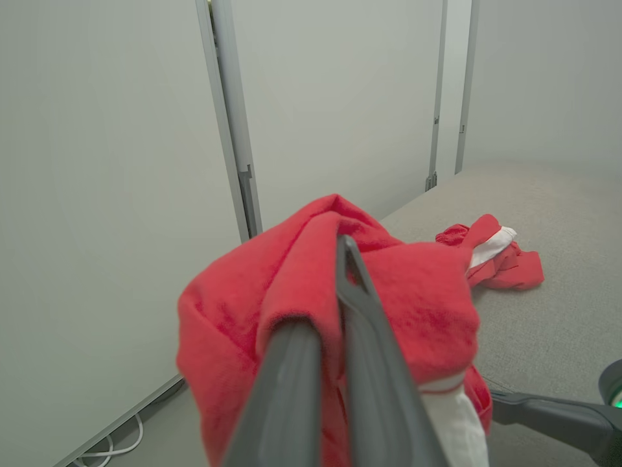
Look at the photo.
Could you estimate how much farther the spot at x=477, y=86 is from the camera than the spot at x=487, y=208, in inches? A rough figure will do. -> 15
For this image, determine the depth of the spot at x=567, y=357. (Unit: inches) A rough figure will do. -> 15
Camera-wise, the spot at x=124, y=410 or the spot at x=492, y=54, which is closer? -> spot at x=124, y=410
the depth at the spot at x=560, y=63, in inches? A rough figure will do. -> 39
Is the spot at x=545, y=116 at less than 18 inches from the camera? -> Nope.
